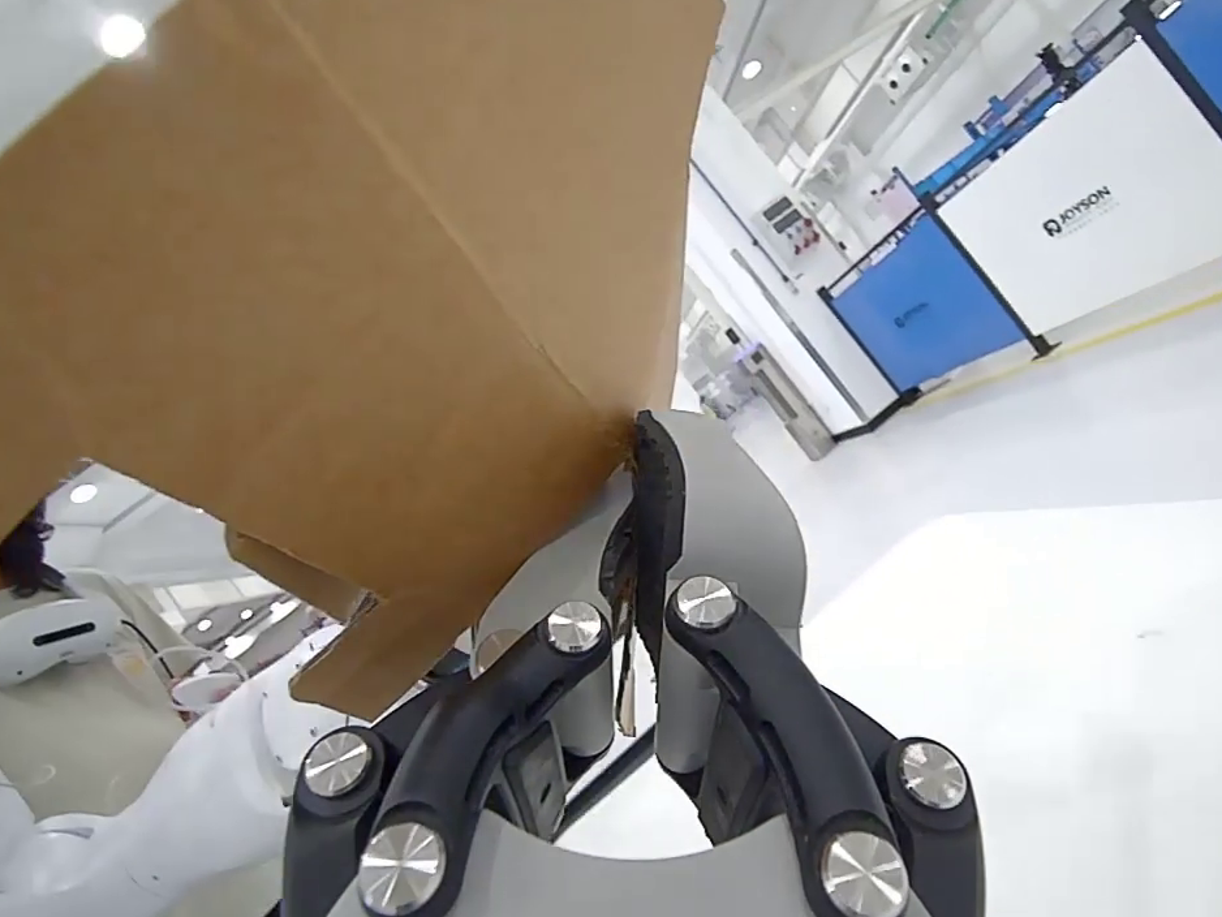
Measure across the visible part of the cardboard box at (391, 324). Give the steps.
Real span ≈ 8.3 cm
Opposite edges: (140, 57), (571, 515)
Apparent span = √((571 − 140)² + (515 − 57)²) = 629 px
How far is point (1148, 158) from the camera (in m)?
2.382
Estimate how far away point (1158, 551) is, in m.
0.400
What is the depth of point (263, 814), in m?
0.435
